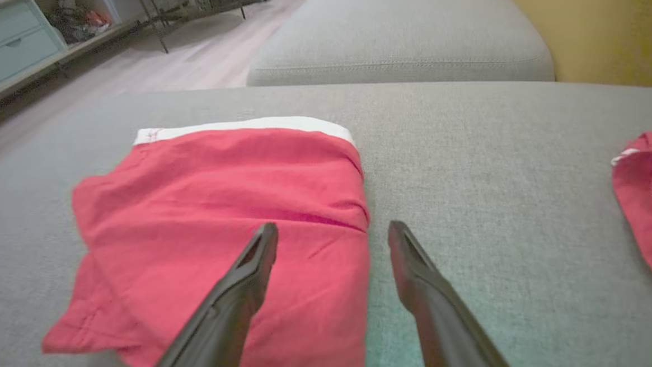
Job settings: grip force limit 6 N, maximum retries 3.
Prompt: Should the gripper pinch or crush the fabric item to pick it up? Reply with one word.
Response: Pinch

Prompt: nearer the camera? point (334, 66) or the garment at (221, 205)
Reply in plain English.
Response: The garment at (221, 205), it seems.

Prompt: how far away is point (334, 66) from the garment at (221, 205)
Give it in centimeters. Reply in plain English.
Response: About 43.0 cm, straight-line.

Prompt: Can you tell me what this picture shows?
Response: Two dark gripper fingers reach toward a folded red cloth with a white edge on a grey upholstered surface, with another bit of red fabric at the right.

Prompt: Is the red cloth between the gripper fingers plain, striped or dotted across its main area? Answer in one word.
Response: Plain

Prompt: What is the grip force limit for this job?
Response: The grip force limit is 6 N.

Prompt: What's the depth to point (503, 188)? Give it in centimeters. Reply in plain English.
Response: Close to 18.3 cm.

